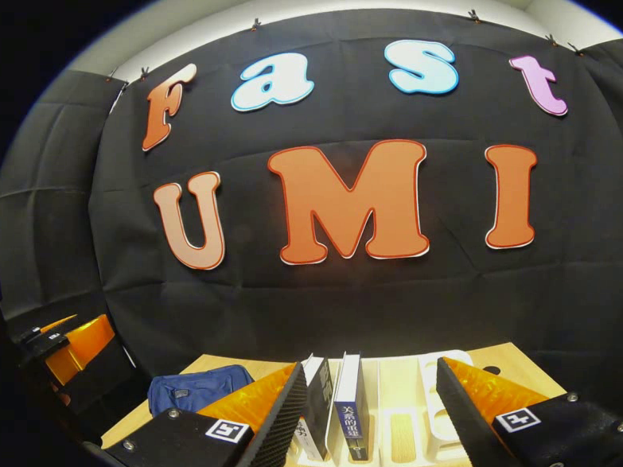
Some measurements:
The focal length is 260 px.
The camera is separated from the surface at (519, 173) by forty-five centimetres.
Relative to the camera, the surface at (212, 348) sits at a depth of seventy-five centimetres.
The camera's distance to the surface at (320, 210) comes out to fifty-seven centimetres.
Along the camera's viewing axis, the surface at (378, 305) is sixty-one centimetres out.
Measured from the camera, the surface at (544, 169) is forty-three centimetres away.
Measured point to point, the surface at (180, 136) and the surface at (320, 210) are forty-eight centimetres apart.
